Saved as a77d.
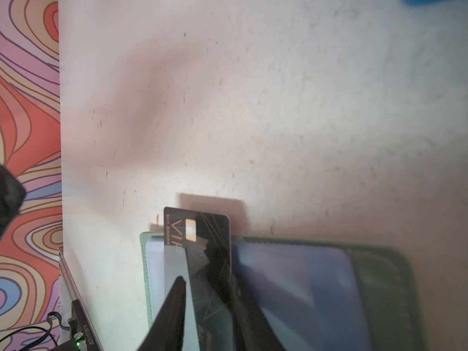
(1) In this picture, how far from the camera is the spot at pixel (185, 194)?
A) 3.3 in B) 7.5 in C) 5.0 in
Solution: C
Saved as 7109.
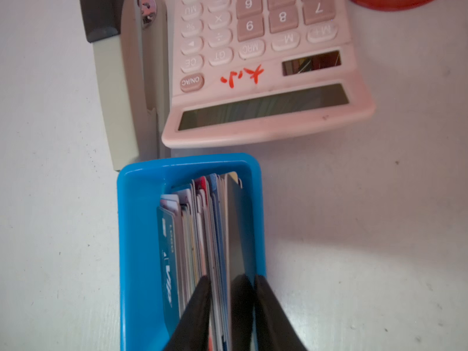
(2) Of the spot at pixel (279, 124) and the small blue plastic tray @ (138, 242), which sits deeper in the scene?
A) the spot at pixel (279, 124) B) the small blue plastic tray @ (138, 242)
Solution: B
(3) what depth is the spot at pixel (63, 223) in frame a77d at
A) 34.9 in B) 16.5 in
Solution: B
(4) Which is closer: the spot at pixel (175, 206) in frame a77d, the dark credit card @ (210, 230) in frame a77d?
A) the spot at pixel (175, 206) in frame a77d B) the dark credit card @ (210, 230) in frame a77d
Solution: B
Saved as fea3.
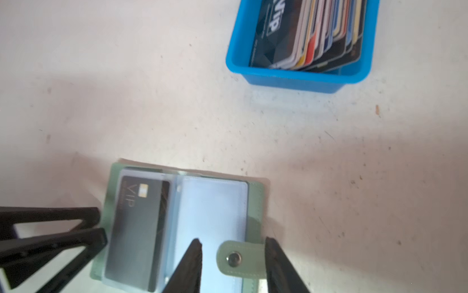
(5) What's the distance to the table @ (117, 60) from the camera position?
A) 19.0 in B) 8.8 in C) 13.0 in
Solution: B
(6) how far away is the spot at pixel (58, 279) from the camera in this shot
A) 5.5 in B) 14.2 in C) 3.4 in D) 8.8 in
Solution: A
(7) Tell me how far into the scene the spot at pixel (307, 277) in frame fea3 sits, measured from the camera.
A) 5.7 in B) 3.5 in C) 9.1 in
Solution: A
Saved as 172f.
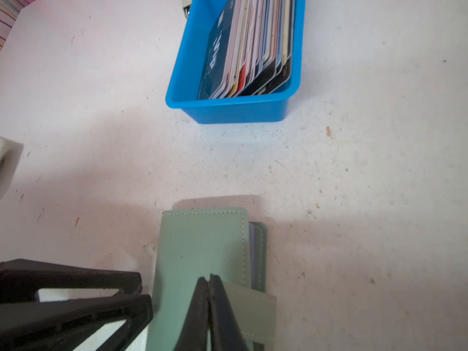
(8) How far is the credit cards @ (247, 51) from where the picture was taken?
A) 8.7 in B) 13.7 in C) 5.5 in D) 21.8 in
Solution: C
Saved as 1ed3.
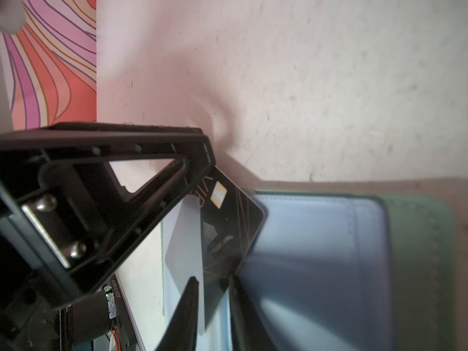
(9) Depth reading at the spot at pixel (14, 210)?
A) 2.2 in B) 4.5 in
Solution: A
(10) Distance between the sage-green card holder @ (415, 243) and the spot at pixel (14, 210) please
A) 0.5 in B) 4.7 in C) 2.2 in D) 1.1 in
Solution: B
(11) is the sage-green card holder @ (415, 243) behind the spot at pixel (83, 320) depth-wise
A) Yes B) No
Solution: B
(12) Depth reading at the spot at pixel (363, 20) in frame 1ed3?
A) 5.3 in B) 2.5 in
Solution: B
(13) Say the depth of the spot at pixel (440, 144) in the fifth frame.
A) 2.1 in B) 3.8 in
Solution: A
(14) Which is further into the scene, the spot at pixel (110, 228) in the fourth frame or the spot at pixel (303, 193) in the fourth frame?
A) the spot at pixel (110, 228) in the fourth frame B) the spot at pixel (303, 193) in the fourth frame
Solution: A
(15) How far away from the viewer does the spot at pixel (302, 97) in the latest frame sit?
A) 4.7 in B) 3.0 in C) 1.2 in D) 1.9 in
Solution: B
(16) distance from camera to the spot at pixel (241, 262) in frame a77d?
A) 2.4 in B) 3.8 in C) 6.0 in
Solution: B
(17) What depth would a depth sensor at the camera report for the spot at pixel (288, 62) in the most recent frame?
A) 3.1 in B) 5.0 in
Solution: A
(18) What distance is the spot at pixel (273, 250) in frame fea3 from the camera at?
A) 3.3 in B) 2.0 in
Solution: A
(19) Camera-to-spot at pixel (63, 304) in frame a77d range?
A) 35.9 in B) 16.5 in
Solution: B
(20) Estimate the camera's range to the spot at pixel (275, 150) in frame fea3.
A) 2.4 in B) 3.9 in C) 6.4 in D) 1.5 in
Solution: C
